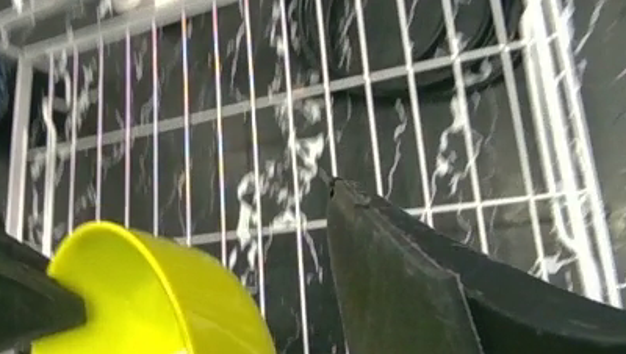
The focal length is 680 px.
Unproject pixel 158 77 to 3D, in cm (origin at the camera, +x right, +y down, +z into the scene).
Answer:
(-12.7, -8.1, 54.2)

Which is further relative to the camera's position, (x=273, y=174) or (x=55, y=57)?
(x=55, y=57)

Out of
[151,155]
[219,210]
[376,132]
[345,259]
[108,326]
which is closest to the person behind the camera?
[345,259]

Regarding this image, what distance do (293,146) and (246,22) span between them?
104 millimetres

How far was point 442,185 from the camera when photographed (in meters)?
0.442

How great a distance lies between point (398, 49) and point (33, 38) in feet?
1.168

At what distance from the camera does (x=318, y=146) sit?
478 mm

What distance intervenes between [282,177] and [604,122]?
0.650 feet

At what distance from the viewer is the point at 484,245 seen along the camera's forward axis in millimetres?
427

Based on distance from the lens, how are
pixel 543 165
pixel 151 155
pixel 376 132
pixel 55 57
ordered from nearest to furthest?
pixel 543 165, pixel 376 132, pixel 151 155, pixel 55 57

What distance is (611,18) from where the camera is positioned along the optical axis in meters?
0.423

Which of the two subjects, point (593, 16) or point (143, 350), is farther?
point (593, 16)

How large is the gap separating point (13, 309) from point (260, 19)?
0.333 metres

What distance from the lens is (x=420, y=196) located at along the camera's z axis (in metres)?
0.447

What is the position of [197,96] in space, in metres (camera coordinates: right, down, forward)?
(-0.091, -0.063, 0.525)

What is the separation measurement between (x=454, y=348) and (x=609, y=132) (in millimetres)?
359

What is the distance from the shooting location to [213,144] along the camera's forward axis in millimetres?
511

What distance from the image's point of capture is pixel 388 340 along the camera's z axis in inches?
4.46

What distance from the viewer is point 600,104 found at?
417 mm

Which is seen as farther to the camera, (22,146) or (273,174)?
(22,146)

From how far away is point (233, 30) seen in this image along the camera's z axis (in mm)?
521

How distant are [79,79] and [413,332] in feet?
1.756

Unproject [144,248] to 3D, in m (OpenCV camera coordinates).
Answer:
(-0.051, 0.022, 0.204)
